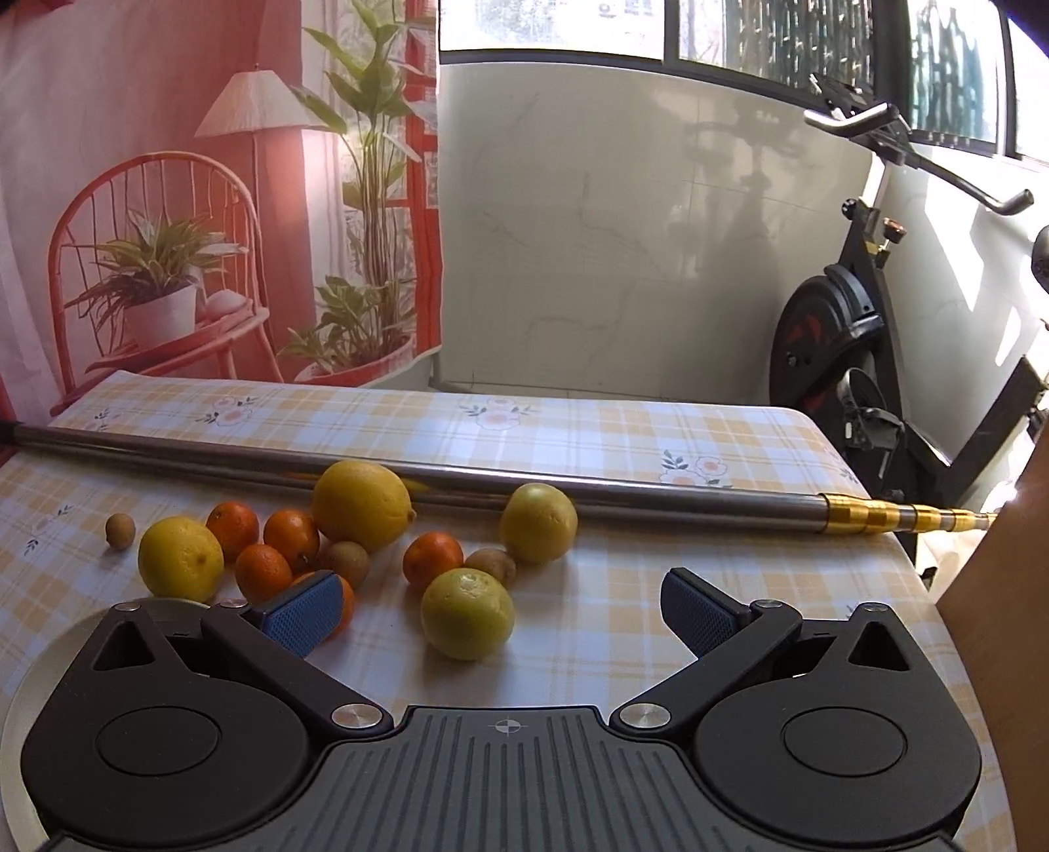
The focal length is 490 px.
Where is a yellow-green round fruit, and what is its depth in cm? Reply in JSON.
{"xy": [467, 611], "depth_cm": 22.2}
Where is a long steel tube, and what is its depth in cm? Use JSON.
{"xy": [431, 484], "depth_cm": 32.3}
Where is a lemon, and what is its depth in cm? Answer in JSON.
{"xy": [180, 554], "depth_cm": 22.7}
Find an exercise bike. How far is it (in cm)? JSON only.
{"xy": [836, 344], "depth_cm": 83.7}
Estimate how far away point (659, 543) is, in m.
0.31
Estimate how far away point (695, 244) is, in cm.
119.7
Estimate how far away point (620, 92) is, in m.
0.99
